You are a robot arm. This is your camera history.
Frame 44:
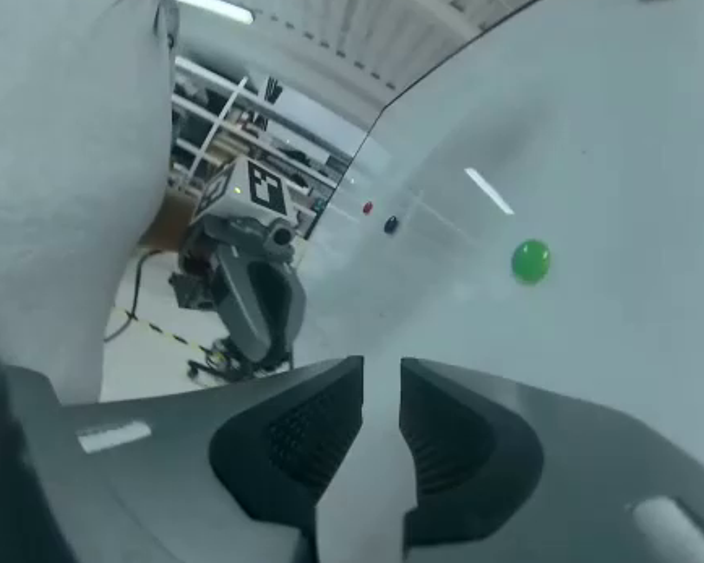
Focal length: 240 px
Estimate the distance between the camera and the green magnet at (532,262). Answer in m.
About 0.157 metres
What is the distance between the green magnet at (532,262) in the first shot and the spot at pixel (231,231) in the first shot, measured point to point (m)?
About 0.261 metres
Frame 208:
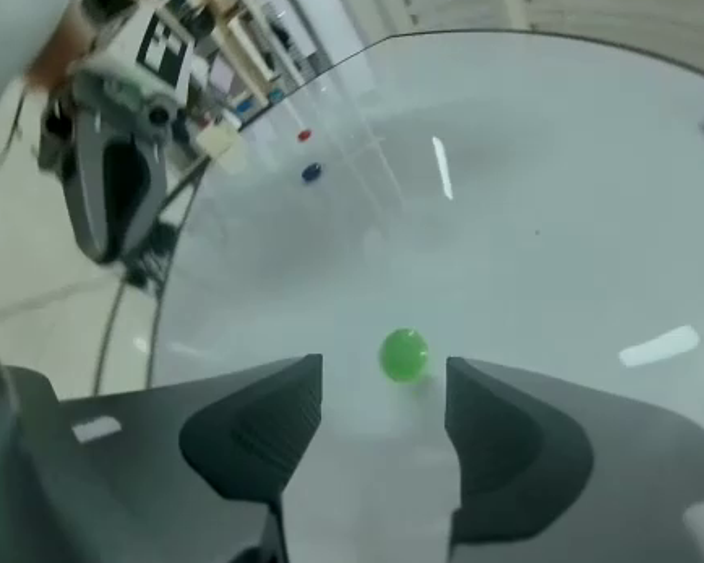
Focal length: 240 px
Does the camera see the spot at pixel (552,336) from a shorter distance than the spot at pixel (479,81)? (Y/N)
Y
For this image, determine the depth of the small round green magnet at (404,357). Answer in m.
About 0.128 metres
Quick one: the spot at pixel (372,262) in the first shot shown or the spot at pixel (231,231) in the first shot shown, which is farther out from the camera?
The spot at pixel (372,262) in the first shot shown
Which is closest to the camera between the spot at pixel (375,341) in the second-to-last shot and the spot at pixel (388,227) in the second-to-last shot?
The spot at pixel (375,341) in the second-to-last shot
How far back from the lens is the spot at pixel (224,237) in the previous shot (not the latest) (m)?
About 0.215 metres
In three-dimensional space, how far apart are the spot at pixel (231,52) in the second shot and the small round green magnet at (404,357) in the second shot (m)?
About 3.183 metres
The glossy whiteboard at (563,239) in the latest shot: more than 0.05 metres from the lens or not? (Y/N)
Y
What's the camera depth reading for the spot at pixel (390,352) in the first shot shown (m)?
About 0.274 metres
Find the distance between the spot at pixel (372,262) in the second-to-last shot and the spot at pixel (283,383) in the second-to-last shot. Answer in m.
About 0.350 metres
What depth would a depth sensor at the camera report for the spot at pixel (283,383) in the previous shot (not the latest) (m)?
About 0.086 metres
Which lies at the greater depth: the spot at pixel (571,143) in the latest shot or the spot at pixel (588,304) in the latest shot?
The spot at pixel (571,143) in the latest shot
